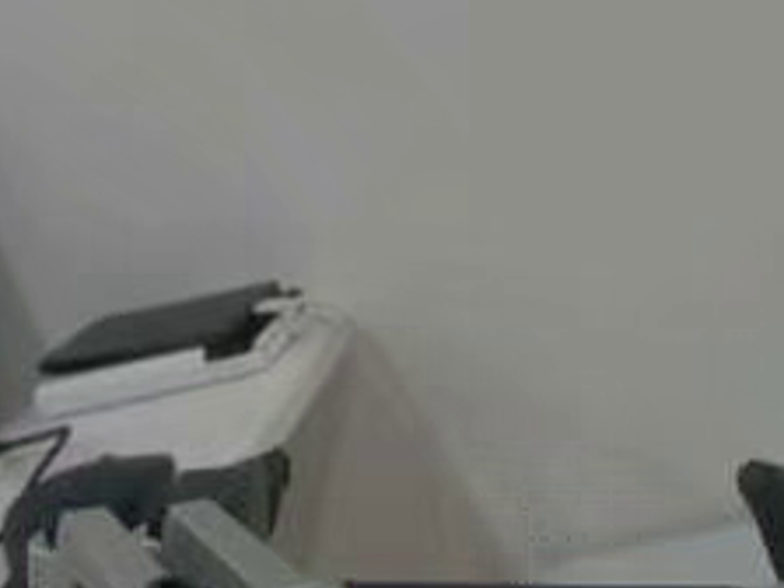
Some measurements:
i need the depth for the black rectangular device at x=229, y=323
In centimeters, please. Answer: 68.4 cm.
